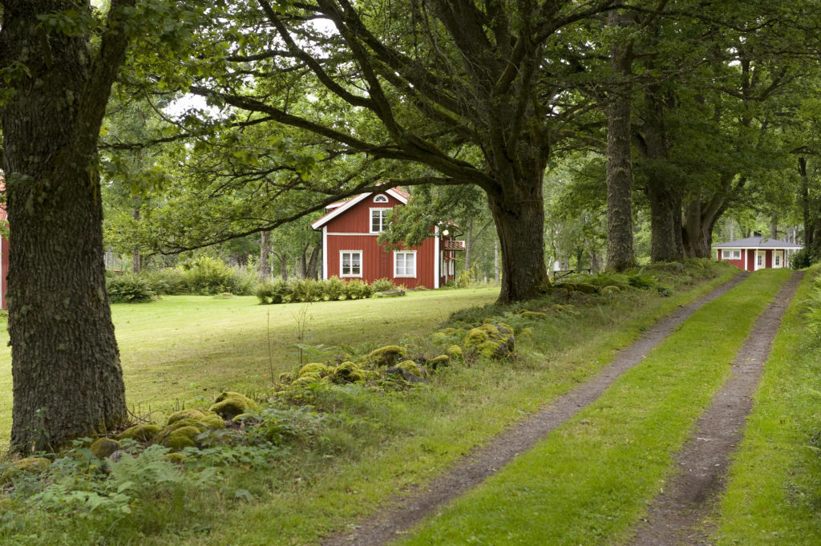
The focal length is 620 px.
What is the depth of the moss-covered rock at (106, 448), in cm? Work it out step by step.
Opposite edges: (89, 448), (119, 448)
Physical span ≈ 29.9 cm
Span in pixels = 119 - 89 = 30 px
Distance from the camera = focal length * physical span / span in pixels = 620 * 29.9 / 30 = 617.9 cm
